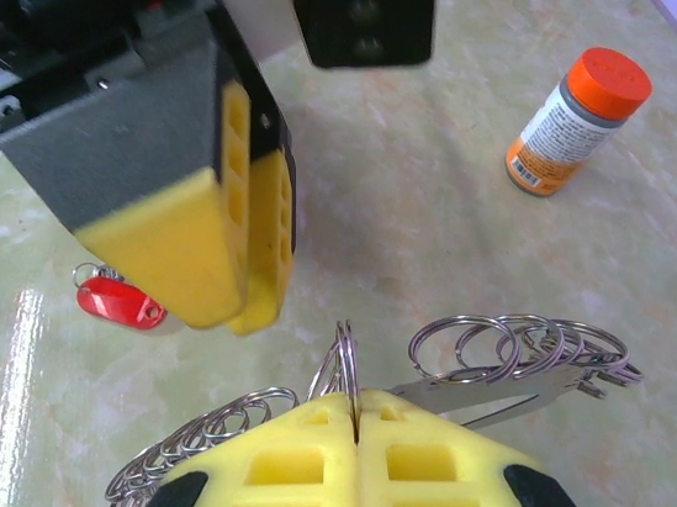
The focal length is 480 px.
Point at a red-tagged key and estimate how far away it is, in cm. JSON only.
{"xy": [111, 300], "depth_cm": 27.0}
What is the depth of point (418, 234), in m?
0.347
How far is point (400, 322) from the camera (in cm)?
30.9
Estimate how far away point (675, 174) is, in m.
0.448
